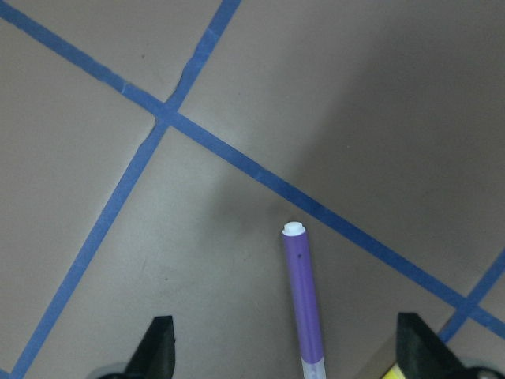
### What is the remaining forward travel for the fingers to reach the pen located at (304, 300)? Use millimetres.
~83 mm

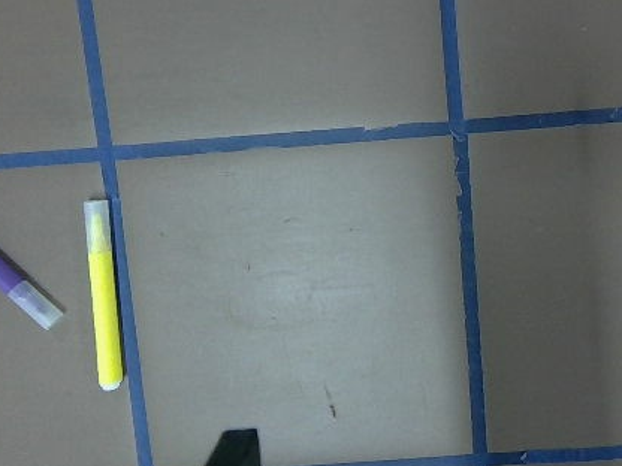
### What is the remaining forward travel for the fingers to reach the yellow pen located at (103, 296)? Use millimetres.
~310 mm

